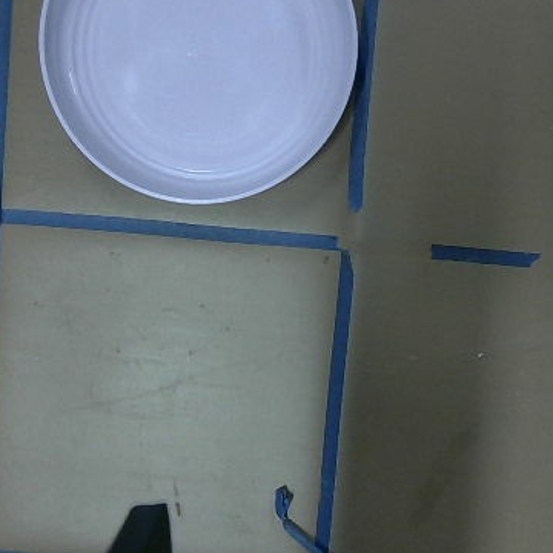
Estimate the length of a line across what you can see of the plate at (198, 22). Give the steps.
Real span ≈ 20.0 cm
Edge pixels: (40, 43), (357, 43)
Span in the image = 357 - 40 = 317 px
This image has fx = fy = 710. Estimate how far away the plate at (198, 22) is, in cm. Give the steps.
Depth = focal length × real span / span in the image = 710 × 20.0 / 317 = 44.8 cm
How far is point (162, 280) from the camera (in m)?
0.48
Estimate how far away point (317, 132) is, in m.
0.46
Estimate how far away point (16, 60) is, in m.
0.47
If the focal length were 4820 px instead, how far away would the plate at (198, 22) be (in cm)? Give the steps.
Depth = focal length × real span / span in the image = 4820 × 20.0 / 317 = 304.1 cm
